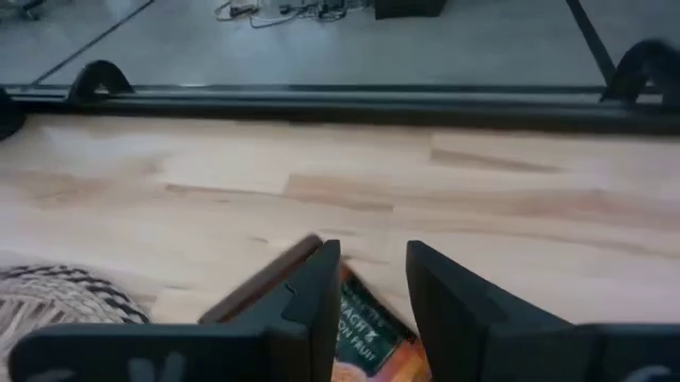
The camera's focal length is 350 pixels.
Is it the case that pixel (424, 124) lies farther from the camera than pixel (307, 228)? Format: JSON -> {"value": true}
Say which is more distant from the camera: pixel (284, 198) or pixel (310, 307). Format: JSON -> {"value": "pixel (284, 198)"}
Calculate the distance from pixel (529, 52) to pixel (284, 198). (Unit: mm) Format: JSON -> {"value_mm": 2142}
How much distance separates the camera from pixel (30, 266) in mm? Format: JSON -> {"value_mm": 266}
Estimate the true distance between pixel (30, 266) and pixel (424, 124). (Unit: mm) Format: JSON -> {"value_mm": 343}
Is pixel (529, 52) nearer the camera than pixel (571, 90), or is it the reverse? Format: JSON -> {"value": "pixel (571, 90)"}
